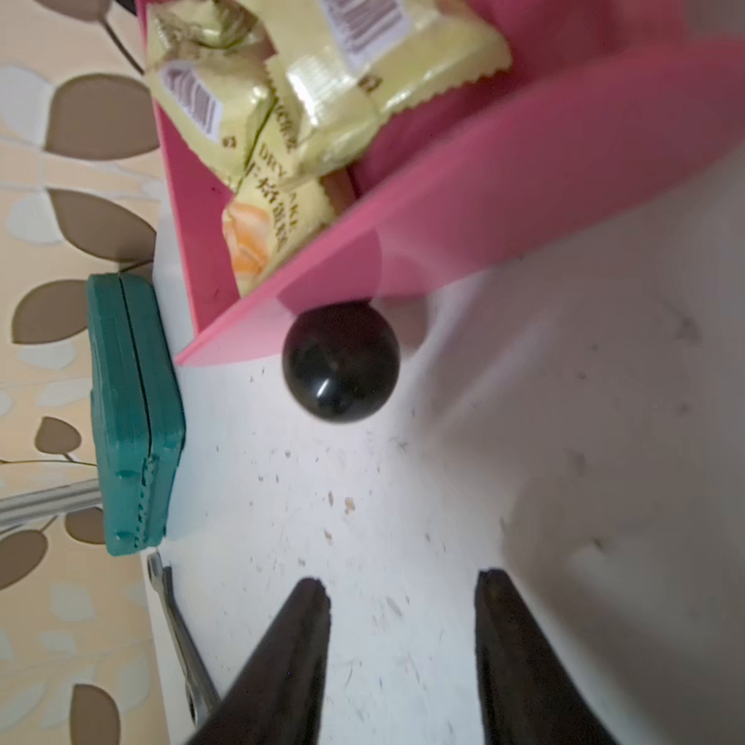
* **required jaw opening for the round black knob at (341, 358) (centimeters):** 2.8
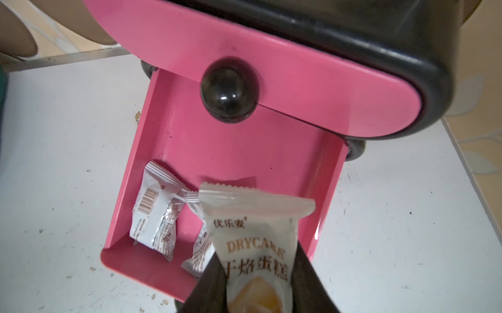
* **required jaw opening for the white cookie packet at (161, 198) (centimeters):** 4.0
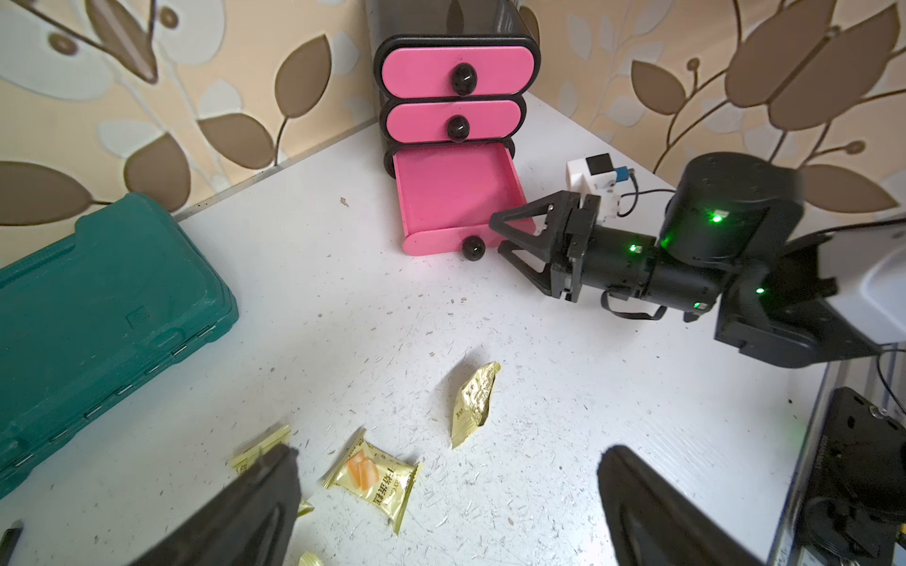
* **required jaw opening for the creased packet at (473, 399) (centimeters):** 3.4
